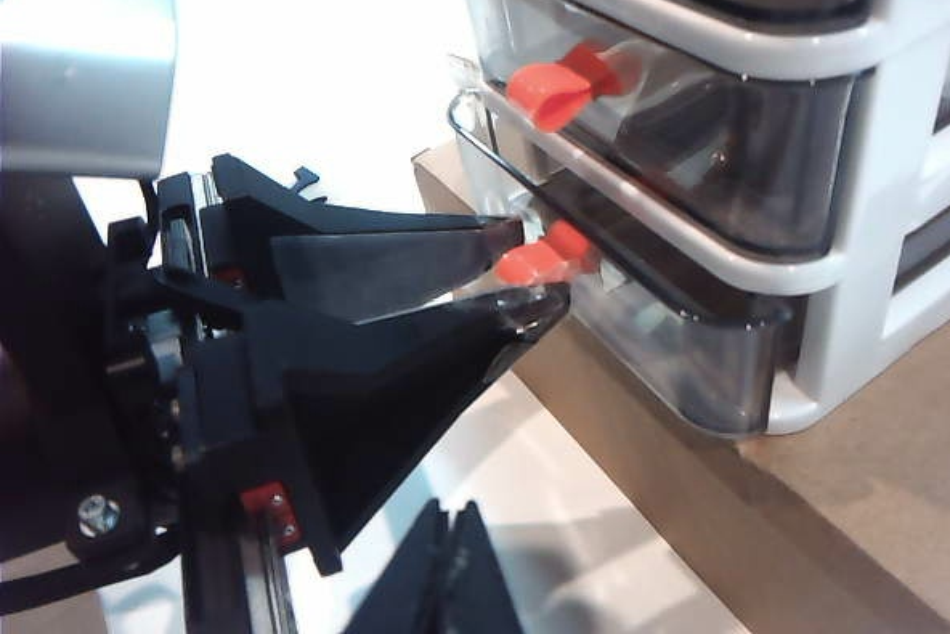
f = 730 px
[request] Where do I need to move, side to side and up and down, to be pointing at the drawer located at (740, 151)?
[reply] right: 1.9 inches, up: 1.0 inches
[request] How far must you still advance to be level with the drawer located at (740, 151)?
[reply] ~2.7 inches
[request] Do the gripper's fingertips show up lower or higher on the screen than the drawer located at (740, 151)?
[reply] lower
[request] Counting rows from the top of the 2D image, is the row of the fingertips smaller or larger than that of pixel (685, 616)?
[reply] smaller
